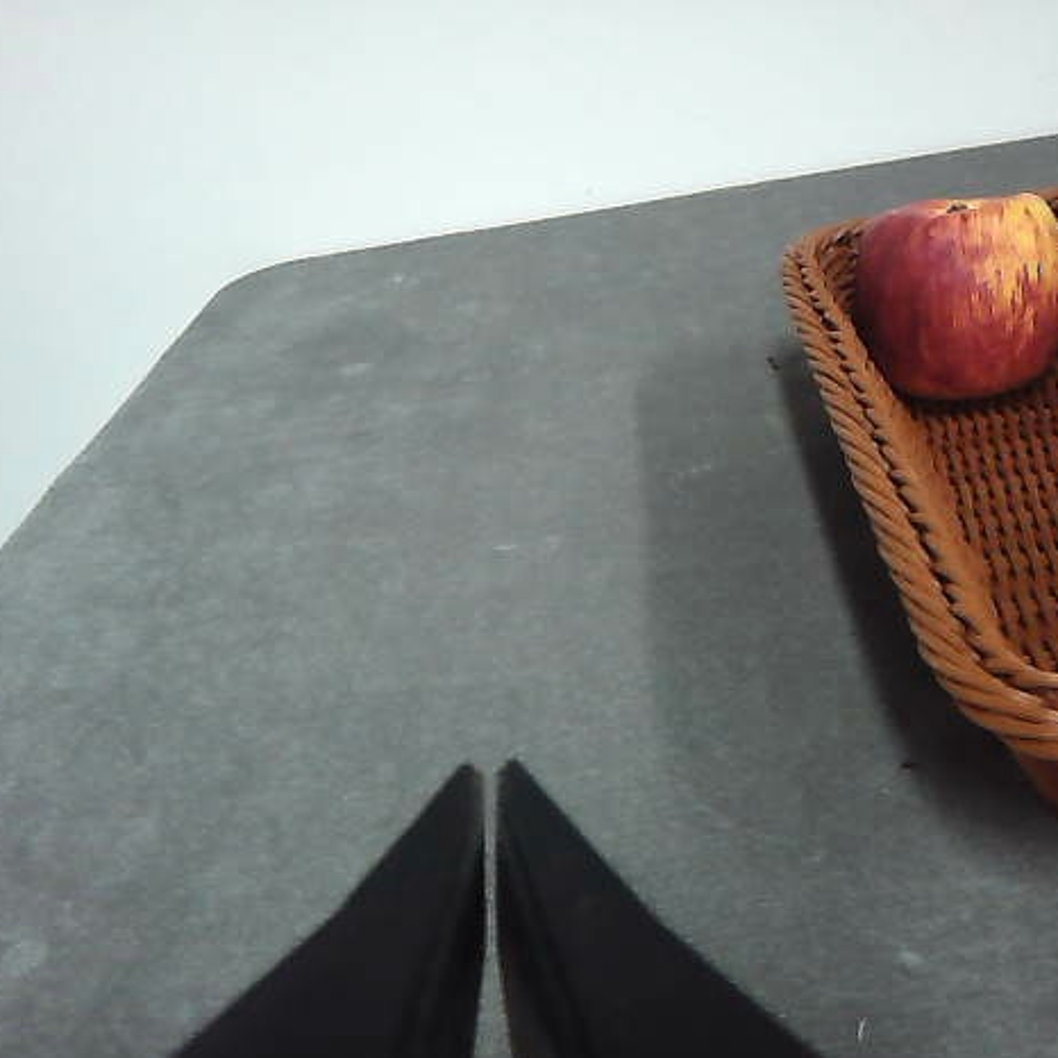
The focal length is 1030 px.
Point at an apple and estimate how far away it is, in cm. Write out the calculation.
Position in the image: (961, 278)
Endpoints: (956, 200), (970, 395)
Size in pixels = √((970 − 956)² + (395 − 200)²) = 196 px
Actual size ≈ 6.6 cm
Distance = focal length × actual size ÷ size in pixels = 1030 × 6.6 ÷ 196 = 34.7 cm
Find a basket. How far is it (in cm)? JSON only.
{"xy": [1006, 505], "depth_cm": 32.5}
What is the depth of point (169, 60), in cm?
67.7
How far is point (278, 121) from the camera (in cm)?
68.9
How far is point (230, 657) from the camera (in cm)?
35.4
